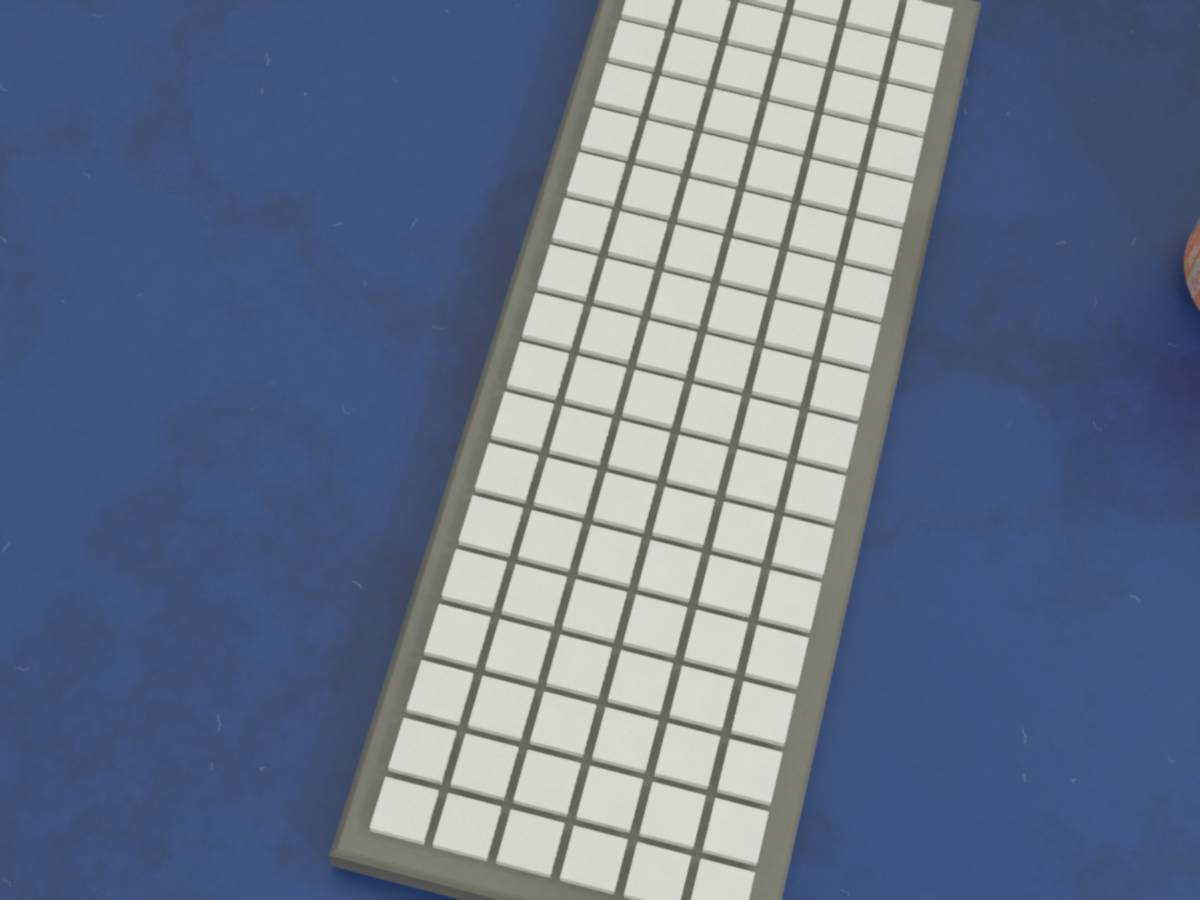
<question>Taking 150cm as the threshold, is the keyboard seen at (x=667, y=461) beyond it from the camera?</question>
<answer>no</answer>
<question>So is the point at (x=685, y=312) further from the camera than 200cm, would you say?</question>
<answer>no</answer>
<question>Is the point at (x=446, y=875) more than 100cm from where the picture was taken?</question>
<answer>no</answer>
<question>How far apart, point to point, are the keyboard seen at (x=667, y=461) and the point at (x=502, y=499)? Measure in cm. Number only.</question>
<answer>5.4</answer>
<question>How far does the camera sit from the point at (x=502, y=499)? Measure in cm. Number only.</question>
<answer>74.7</answer>
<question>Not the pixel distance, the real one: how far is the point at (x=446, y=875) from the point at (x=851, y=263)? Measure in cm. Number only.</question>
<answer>24.6</answer>
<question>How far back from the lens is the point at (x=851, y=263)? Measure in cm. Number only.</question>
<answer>79.2</answer>
